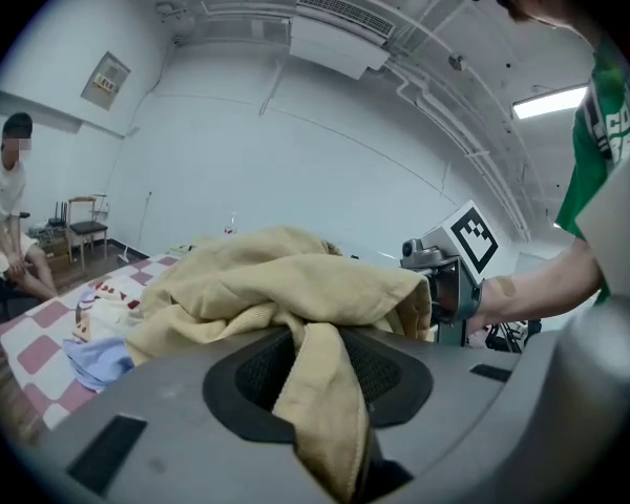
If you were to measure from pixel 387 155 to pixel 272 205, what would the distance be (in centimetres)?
151.2

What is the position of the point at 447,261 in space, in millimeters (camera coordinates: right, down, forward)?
(125, 10, 125)

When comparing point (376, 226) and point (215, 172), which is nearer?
point (215, 172)

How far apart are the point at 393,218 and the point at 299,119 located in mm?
1606

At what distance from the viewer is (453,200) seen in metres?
1.97

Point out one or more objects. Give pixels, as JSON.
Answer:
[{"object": "cloth", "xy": [279, 285]}]

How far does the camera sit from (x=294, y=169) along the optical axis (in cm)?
154.0

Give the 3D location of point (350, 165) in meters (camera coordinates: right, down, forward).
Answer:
(0.398, -0.973, 1.626)

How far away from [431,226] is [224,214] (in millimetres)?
2674

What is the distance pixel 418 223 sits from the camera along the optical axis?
1932mm

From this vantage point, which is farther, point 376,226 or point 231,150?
point 376,226

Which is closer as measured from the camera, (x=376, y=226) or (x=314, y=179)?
(x=314, y=179)

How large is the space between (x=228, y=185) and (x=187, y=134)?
32.89 inches

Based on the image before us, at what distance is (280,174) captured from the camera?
1.53m

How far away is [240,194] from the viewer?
59.19 inches

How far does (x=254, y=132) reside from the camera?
4.509ft

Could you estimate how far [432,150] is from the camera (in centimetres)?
174.1

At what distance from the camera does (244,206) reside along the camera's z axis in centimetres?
153.5
